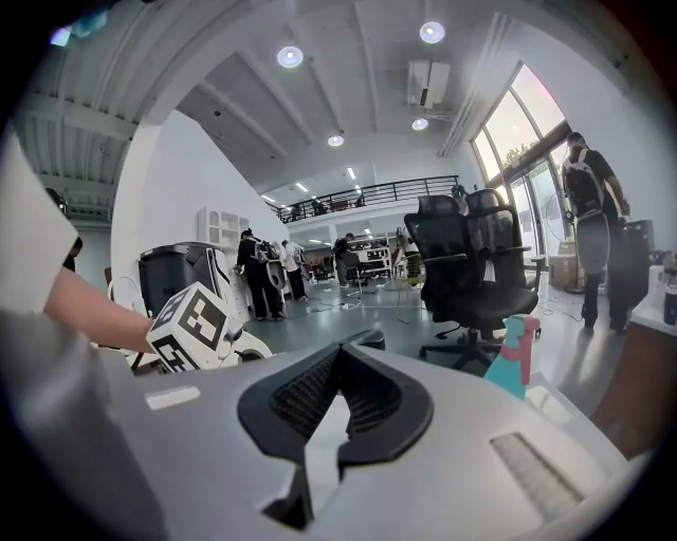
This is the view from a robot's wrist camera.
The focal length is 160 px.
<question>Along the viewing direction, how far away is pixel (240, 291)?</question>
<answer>Around 229 centimetres.</answer>
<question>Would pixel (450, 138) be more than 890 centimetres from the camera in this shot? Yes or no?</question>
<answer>No.</answer>
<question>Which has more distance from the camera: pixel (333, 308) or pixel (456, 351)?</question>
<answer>Pixel (333, 308).</answer>
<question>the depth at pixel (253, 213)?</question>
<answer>Around 324 centimetres.</answer>
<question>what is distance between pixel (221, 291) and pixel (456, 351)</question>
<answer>Around 185 centimetres.</answer>
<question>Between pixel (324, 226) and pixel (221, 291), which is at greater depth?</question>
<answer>Pixel (324, 226).</answer>
